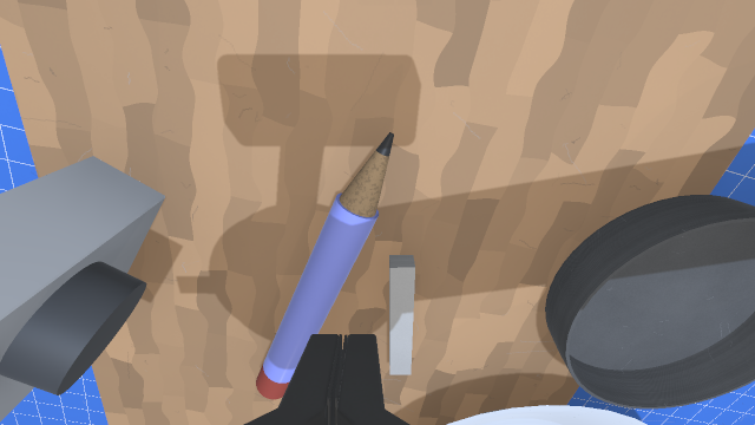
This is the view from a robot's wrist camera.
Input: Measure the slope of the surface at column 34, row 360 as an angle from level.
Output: 17°
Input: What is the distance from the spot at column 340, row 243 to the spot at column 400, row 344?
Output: 0.06 m
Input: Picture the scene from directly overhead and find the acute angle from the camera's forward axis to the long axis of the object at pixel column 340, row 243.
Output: 25°
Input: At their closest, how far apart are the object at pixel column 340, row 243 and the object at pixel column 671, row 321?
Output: 0.08 m
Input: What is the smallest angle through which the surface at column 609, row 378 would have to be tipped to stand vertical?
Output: 4°
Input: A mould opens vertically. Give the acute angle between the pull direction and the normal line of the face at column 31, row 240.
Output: 90°
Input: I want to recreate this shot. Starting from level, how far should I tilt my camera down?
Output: 63°
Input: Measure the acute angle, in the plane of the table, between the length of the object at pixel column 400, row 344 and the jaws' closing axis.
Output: 89°
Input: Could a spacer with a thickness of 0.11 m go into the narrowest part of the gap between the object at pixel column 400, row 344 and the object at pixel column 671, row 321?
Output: No
